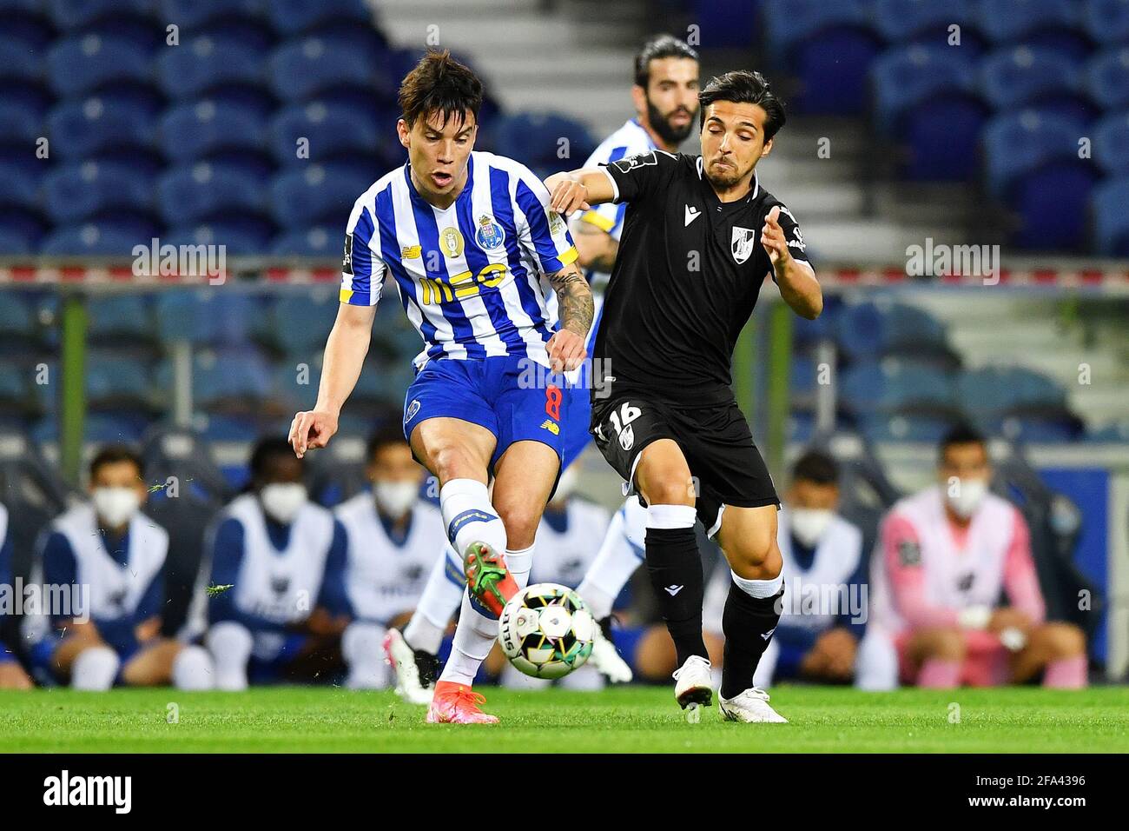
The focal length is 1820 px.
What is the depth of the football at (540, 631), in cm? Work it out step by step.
Endpoints: (498, 631), (595, 631)
Real size ≈ 27.0 cm
Size in the image = 595 - 498 = 97 px
Depth = focal length · real size / size in the image = 1820 · 27.0 / 97 = 506.6 cm
